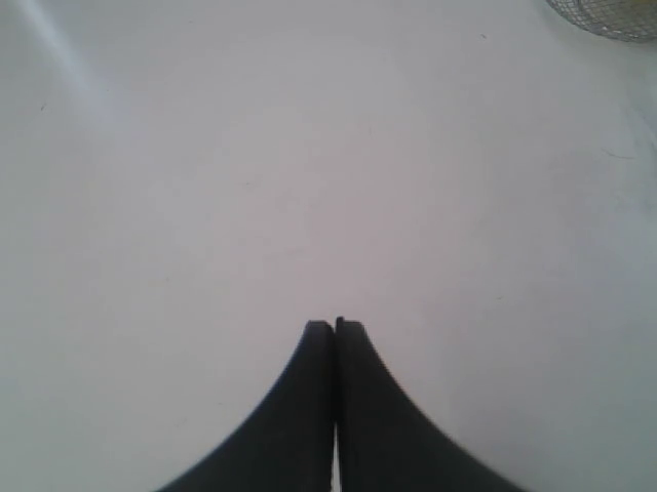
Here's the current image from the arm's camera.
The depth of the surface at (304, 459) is 7 centimeters.
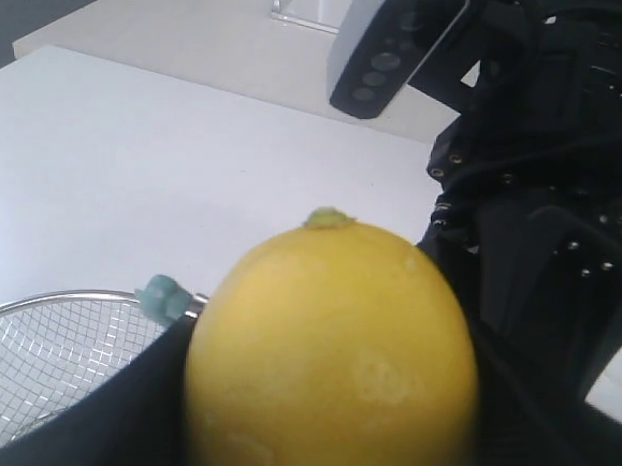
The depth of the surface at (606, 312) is 15 centimeters.
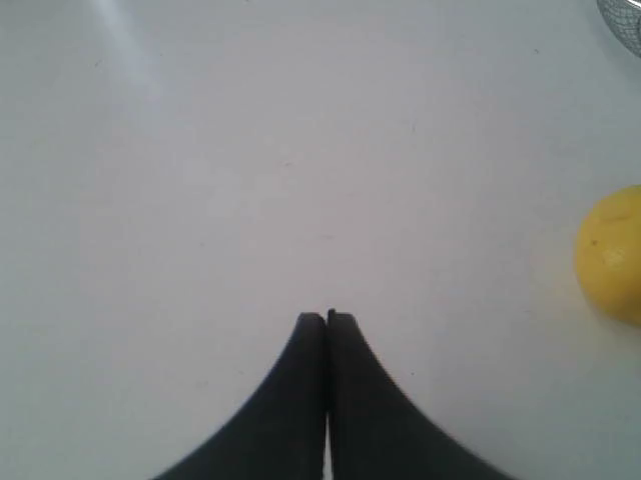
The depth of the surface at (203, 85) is 40 centimeters.
